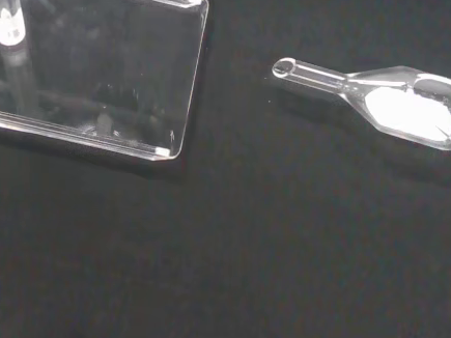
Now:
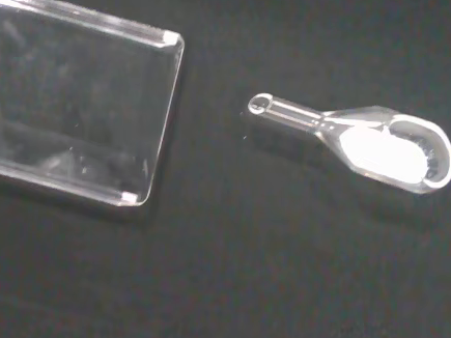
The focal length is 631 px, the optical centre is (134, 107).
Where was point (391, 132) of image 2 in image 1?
[415, 91]
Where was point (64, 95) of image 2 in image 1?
[94, 62]
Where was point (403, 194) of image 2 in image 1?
[429, 151]
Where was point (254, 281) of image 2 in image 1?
[283, 235]
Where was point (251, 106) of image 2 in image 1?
[275, 70]
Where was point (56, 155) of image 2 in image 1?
[89, 120]
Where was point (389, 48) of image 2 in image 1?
[414, 7]
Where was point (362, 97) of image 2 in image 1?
[387, 57]
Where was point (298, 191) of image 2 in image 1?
[324, 149]
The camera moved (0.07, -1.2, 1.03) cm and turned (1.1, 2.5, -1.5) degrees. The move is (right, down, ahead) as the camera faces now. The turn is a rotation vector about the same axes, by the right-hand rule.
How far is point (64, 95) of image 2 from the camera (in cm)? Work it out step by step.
Match in image 1: (94, 62)
Lens distortion: small
Corrected for the turn = (94, 62) rotated by (-1.1, -2.5, 1.5) degrees = (67, 73)
Parallax in y = 73 − 95 = -22 px
Pixels from centre = 73 − 107 = -34 px
Depth = (focal length × move down − pixels from centre × move ahead) / parallax = (631 × (-1.2) − (-34) × 1.03) / (-22) = (-757.2 − (-35.02)) / (-22) = -722.18 / (-22) = 32.8 cm
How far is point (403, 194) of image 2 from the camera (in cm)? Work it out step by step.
Match in image 1: (429, 151)
Lens distortion: small
Corrected for the turn = (429, 151) rotated by (-1.1, -2.5, 1.5) degrees = (395, 169)
Parallax in y = 169 − 194 = -25 px
Pixels from centre = 169 − 107 = 62 px
Depth = (focal length × move down − pixels from centre × move ahead) / parallax = (631 × (-1.2) − 62 × 1.03) / (-25) = (-757.2 − 63.86) / (-25) = -821.06 / (-25) = 32.8 cm
